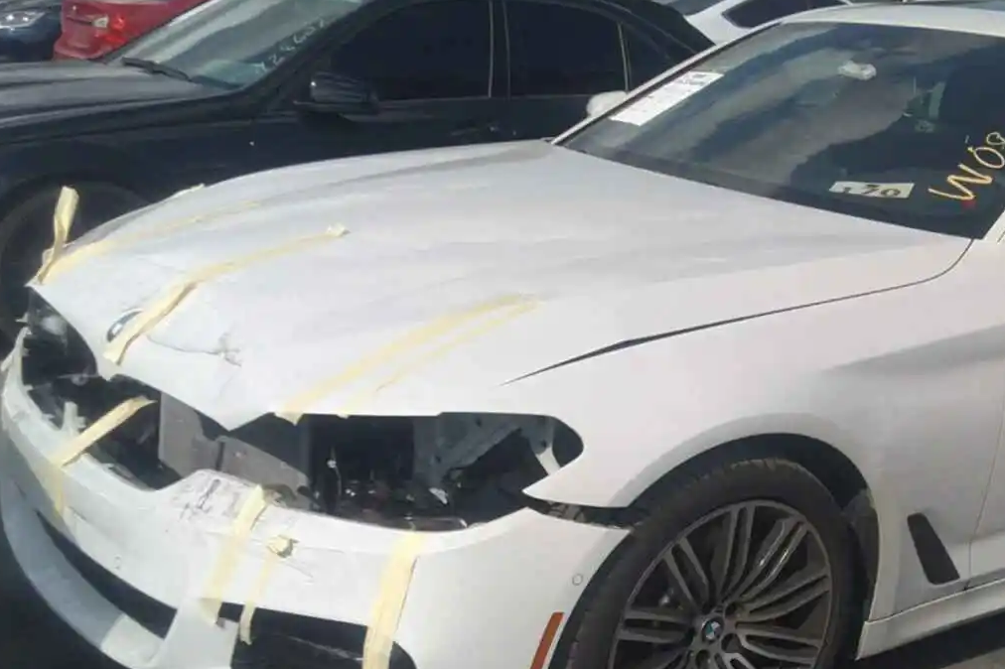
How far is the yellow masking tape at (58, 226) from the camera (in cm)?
416.8
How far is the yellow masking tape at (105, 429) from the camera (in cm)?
324.6
